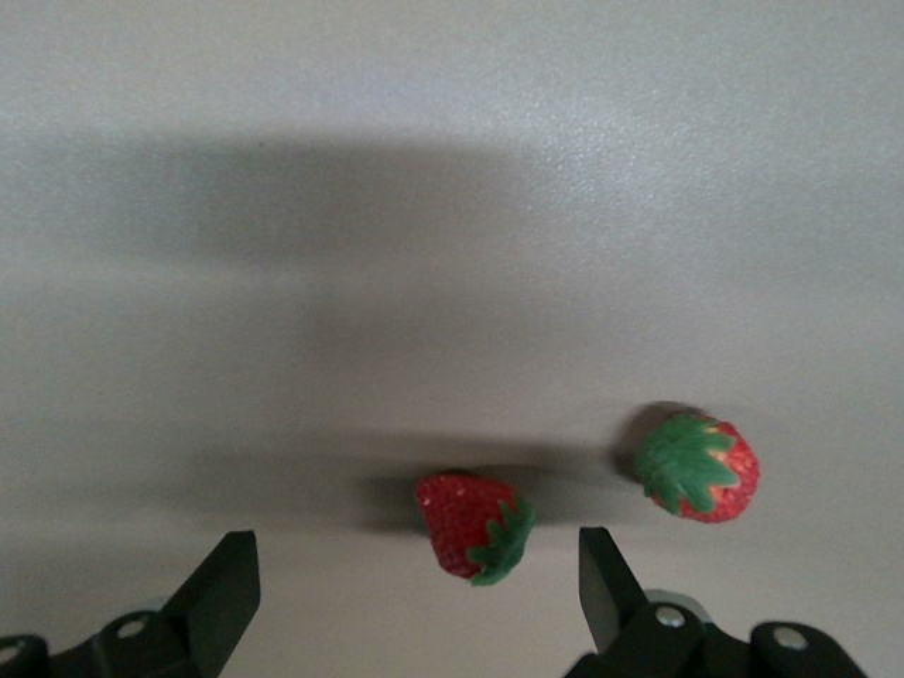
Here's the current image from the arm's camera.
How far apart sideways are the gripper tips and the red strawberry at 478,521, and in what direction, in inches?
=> Right 0.7 in
